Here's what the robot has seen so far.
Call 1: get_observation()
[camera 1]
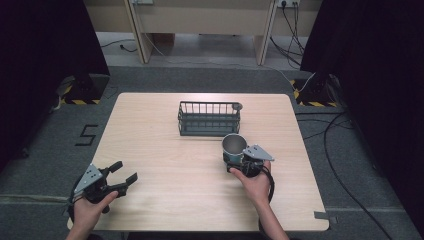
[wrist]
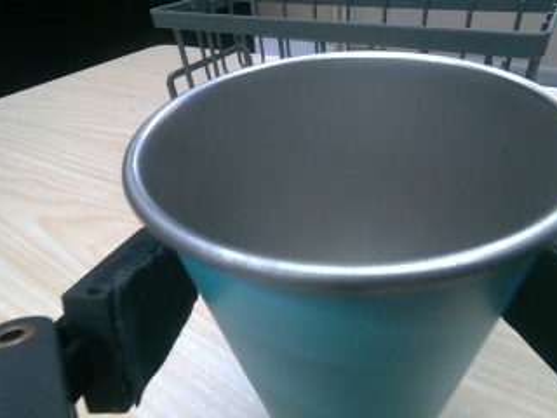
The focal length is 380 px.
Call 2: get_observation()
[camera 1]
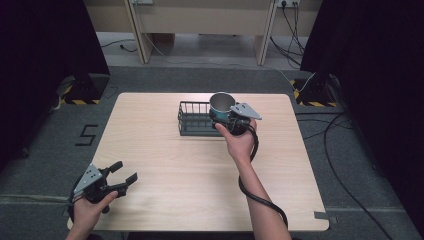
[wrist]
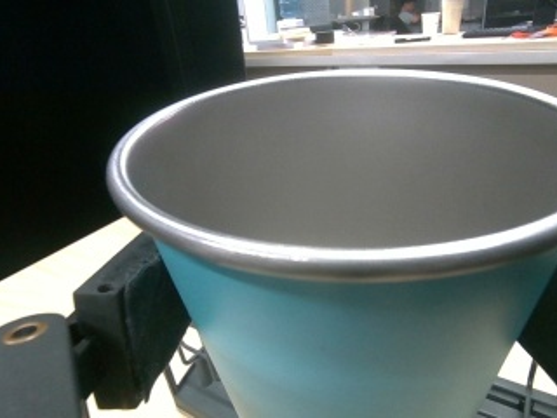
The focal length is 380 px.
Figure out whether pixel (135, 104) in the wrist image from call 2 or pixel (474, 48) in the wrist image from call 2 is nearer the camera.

pixel (135, 104) in the wrist image from call 2

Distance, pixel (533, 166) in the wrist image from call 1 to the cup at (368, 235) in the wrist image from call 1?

roughly 5.4 centimetres

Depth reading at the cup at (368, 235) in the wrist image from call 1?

roughly 11.1 centimetres

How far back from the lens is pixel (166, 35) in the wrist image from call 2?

roughly 112.5 centimetres

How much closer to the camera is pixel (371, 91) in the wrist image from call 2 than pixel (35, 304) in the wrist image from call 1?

8.8 centimetres

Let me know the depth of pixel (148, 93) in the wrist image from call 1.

roughly 43.3 centimetres

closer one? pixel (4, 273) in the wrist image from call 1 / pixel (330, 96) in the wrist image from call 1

pixel (330, 96) in the wrist image from call 1

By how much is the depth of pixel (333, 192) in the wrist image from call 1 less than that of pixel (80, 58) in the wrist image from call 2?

81.3 centimetres

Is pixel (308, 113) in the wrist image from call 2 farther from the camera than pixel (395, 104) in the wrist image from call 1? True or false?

true

